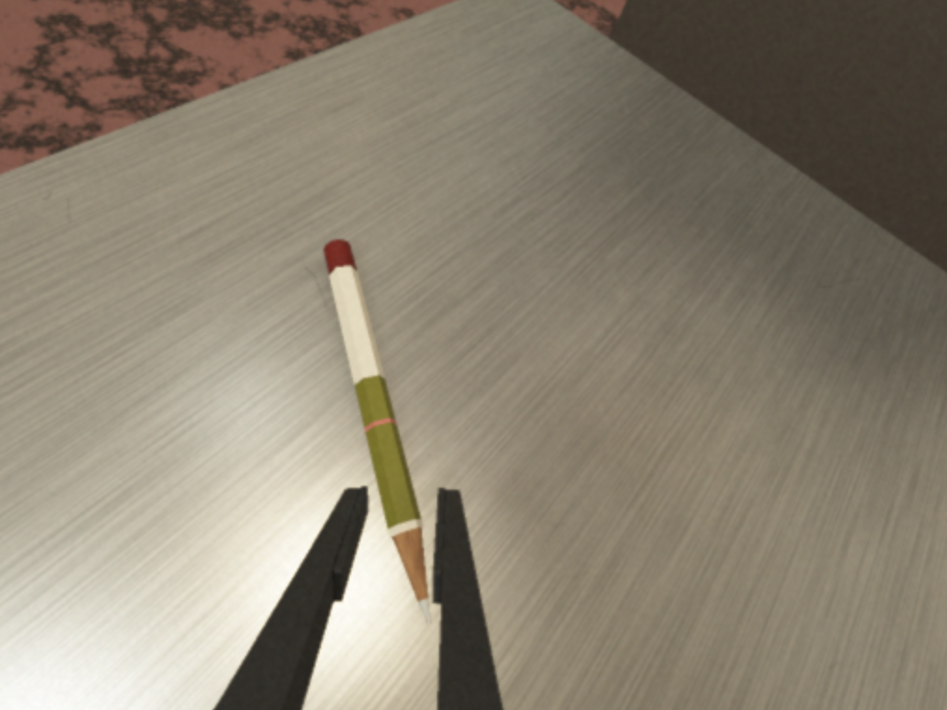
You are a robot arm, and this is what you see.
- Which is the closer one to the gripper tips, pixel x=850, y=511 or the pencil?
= pencil
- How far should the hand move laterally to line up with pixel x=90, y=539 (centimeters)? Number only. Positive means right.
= -8.3
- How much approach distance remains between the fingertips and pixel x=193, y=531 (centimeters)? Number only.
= 2.6
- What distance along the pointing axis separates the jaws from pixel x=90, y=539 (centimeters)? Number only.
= 2.1
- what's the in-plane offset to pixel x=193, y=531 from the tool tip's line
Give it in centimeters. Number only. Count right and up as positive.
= -6.0, -2.5
